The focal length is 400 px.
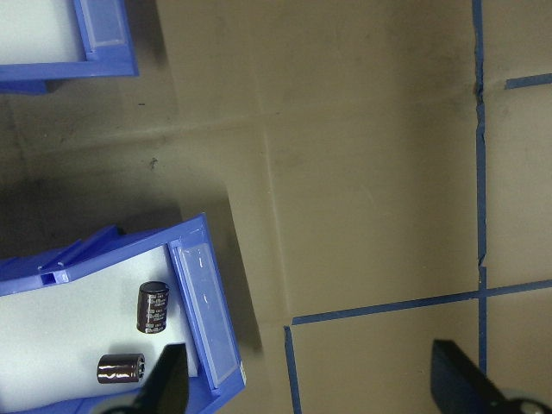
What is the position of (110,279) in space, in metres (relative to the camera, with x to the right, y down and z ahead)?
(-0.178, 0.077, 0.420)

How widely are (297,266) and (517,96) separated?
0.301 m

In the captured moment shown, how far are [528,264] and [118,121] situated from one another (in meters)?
0.491

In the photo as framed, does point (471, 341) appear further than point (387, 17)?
Yes

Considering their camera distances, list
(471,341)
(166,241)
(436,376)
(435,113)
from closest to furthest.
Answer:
(436,376)
(166,241)
(435,113)
(471,341)

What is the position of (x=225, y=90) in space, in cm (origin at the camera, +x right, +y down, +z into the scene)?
(-5.6, -12.0, 41.1)

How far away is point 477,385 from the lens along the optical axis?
0.373ft

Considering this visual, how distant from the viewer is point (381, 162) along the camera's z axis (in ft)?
1.426

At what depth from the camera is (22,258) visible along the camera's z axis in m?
0.425

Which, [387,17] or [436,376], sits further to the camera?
[387,17]

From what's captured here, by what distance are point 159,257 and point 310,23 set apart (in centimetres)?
28.6

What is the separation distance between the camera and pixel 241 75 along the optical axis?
408 mm

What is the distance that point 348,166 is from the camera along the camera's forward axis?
17.09 inches

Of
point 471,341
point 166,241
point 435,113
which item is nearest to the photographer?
point 166,241

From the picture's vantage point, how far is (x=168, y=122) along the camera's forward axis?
41.6 cm

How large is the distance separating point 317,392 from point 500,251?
0.914ft

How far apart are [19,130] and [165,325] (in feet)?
0.832

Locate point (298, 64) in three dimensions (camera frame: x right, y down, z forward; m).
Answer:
(0.020, -0.145, 0.408)

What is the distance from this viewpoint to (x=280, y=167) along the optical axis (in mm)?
432

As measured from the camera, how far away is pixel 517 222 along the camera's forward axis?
1.500 feet

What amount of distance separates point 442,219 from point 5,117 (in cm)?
48.1

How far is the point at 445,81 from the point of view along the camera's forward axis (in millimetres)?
418

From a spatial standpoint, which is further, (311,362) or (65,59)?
(311,362)
